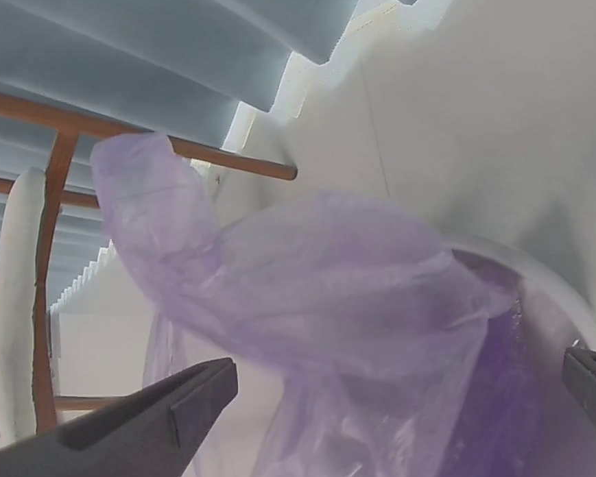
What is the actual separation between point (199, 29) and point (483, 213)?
21.79 inches

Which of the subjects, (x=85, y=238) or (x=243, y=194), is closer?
(x=243, y=194)

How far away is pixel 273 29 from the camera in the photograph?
1.715 feet

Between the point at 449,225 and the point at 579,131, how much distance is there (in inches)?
8.07

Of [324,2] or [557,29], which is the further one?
[324,2]

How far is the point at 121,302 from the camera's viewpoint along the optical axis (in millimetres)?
1415

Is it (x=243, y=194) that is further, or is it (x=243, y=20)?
(x=243, y=194)

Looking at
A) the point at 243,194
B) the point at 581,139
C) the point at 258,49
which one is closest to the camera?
the point at 581,139

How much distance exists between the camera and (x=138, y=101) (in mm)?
697

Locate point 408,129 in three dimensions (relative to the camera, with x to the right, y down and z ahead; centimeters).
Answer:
(16.1, -16.3, 49.8)

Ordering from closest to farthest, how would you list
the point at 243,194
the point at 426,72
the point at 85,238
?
the point at 426,72
the point at 243,194
the point at 85,238

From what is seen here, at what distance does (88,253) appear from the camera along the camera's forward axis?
174.1 centimetres

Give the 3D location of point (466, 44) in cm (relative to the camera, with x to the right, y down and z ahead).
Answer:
(23.5, -28.6, 43.1)

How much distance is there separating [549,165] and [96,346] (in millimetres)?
1953

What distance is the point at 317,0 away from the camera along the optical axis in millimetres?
518

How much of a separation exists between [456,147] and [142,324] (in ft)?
3.774

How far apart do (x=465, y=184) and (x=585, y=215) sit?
160mm

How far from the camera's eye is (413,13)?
1.672 feet

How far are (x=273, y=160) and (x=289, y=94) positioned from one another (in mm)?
144

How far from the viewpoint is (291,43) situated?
0.556 m

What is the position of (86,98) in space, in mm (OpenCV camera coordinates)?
(-431, -255, 652)

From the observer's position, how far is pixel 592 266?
0.296 m

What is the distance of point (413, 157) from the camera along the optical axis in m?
0.488
